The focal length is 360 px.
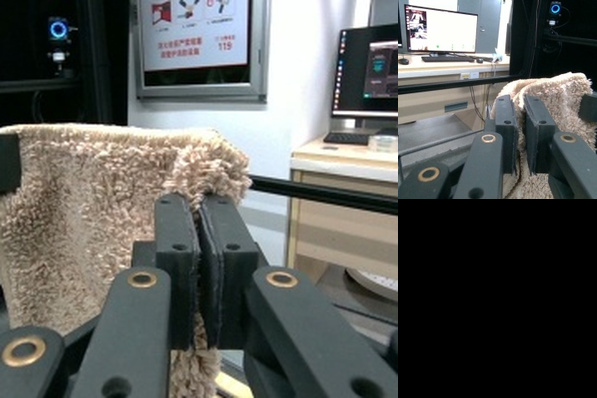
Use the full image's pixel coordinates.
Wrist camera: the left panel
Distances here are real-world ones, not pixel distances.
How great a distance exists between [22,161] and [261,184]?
39.64 inches

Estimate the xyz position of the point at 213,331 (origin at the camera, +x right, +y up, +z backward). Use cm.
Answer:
(0.3, -3.0, -8.2)

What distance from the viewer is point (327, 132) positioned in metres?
1.637

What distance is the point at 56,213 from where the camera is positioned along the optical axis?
0.150 m

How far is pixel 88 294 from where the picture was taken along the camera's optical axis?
0.514 feet

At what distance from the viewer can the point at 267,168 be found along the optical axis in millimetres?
1404

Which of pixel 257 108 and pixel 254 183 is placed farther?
pixel 257 108

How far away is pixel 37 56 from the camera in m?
1.361

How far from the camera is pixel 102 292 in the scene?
14.7 centimetres

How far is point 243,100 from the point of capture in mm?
1386

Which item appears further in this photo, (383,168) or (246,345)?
(383,168)

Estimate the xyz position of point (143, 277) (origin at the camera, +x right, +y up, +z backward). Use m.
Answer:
(-0.011, -0.015, -0.069)

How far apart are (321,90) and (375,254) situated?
0.649 m

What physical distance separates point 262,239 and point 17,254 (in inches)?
55.66

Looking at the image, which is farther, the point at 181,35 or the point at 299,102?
the point at 181,35

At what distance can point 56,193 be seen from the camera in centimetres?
14.7

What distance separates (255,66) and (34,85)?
0.806 meters
